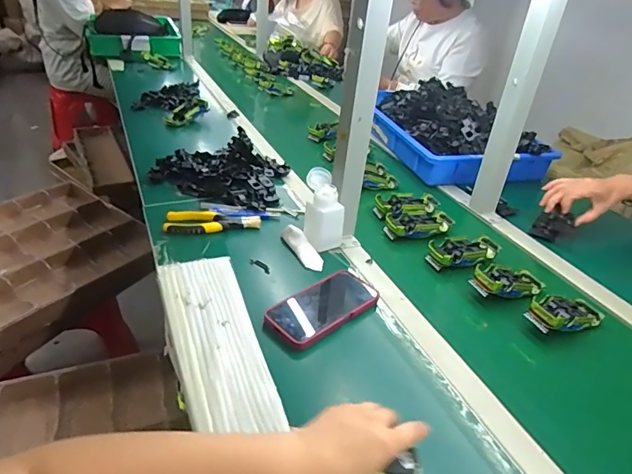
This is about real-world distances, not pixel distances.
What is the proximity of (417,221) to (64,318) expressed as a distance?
0.76 meters

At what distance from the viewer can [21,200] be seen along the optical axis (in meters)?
1.18

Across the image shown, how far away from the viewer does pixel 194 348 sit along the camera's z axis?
0.56 meters

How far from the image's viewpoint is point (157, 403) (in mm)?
744

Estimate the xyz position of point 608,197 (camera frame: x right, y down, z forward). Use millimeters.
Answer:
(547, -75, 824)

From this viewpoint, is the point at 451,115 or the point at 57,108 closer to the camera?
the point at 451,115

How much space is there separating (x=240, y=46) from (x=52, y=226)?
1.34 metres

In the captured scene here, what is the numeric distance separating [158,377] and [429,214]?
1.908 ft

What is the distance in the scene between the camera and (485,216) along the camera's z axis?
0.92m

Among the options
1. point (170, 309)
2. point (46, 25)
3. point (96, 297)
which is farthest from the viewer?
point (46, 25)

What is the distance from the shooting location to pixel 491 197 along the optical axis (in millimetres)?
909

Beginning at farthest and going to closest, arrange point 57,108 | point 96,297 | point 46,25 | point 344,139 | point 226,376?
1. point 57,108
2. point 46,25
3. point 96,297
4. point 344,139
5. point 226,376

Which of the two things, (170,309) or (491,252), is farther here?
(491,252)

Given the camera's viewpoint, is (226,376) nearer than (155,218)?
Yes

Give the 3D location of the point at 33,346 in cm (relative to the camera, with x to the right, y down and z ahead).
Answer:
(-56.8, 22.0, 88.6)

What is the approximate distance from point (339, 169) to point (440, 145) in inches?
16.71

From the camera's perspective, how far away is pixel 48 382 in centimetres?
74.0

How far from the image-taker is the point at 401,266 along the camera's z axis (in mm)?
792

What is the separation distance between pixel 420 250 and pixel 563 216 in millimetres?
288

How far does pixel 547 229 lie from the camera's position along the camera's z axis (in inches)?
34.41

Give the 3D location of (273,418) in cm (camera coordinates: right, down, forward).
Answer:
(-4.7, 20.0, 48.7)

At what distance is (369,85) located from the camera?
2.155ft

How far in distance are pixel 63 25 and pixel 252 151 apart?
1.70 m
